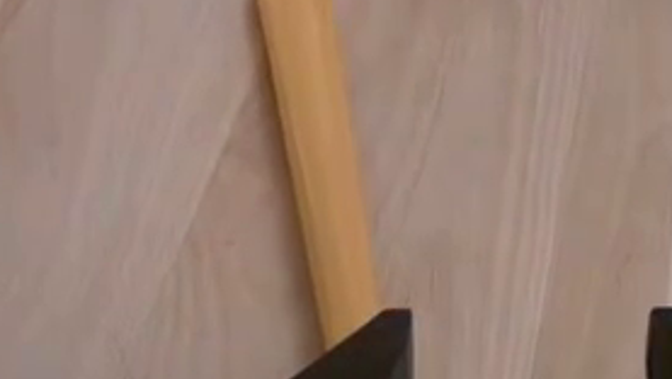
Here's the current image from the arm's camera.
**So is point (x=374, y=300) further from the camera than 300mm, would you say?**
Nope.

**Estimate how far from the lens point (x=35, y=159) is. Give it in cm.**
Roughly 15.5cm.

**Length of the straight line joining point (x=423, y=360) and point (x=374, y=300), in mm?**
Roughly 20mm.

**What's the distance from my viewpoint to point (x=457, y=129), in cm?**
Roughly 20.7cm.

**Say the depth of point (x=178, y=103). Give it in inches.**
Roughly 6.8in.

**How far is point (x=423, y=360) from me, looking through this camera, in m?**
Roughly 0.180m.

